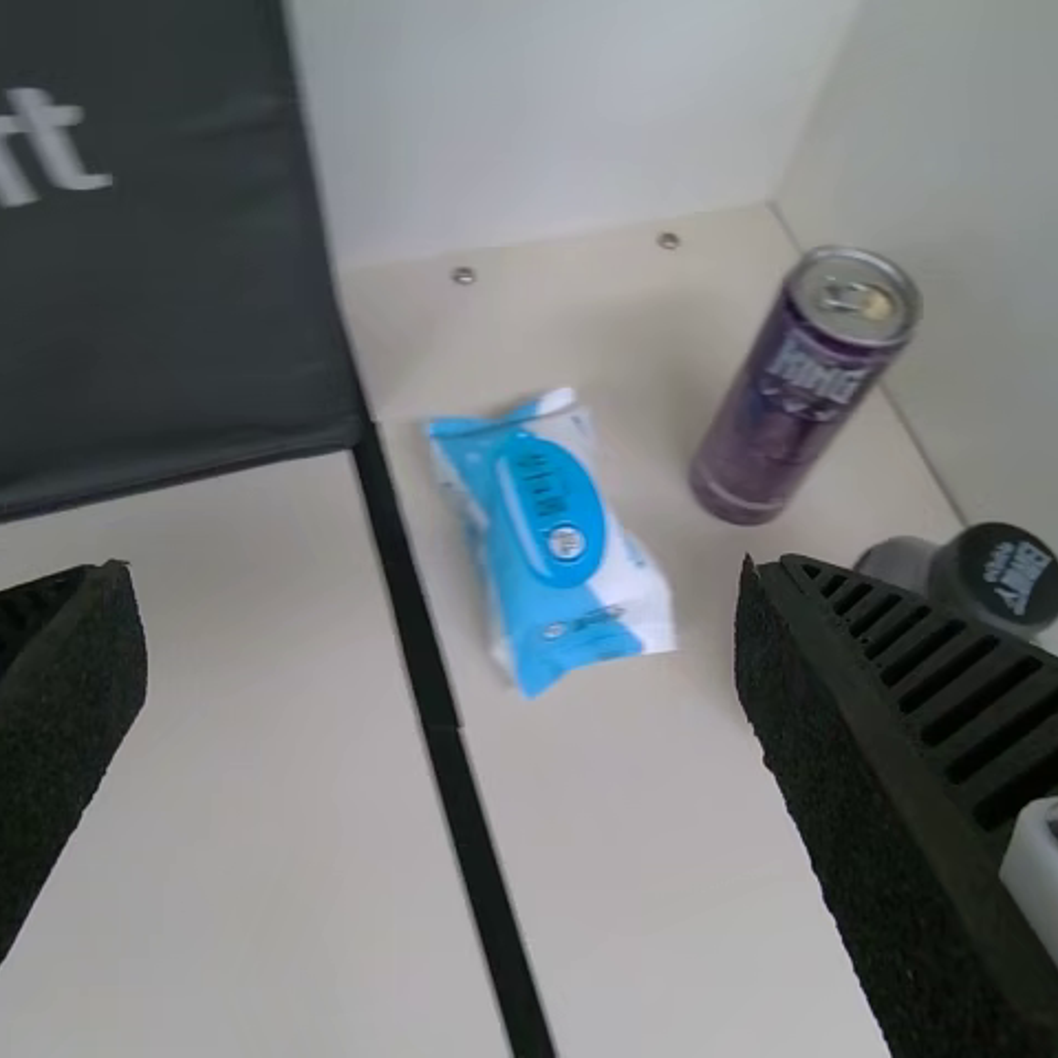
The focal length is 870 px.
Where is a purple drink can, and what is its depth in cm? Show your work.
Location: (845, 314)
Endpoints: (748, 360), (849, 411)
Size in the image = sqrt((849 - 748)^2 + (411 - 360)^2) = 113 px
Actual size: about 4.8 cm
Depth = focal length * actual size / size in the image = 870 * 4.8 / 113 = 37.0 cm
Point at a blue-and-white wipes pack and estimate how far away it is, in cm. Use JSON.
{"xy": [576, 594], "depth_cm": 39.5}
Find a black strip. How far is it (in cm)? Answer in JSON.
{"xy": [516, 997], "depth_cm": 35.8}
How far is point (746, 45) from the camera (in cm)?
48.3
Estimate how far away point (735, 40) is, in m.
0.48
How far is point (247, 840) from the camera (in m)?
0.38
